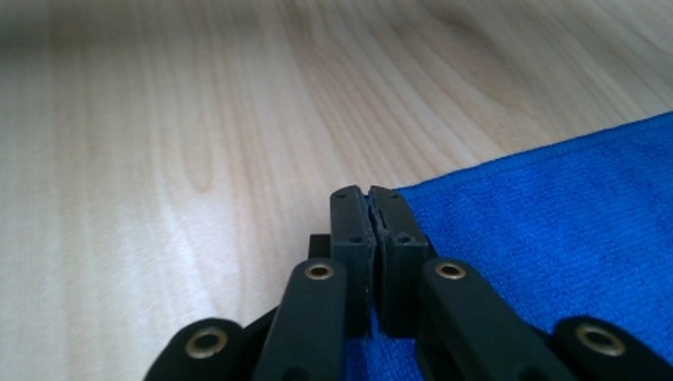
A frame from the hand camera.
**Question:** please estimate depth for pixel (292, 24)
**Answer:** 15.4 cm.

**Question:** Which is nearest the camera out of pixel (572, 234) and pixel (343, 134)?
**Answer:** Pixel (572, 234).

**Question:** Range to pixel (191, 275)?
**Answer:** 10.4 cm.

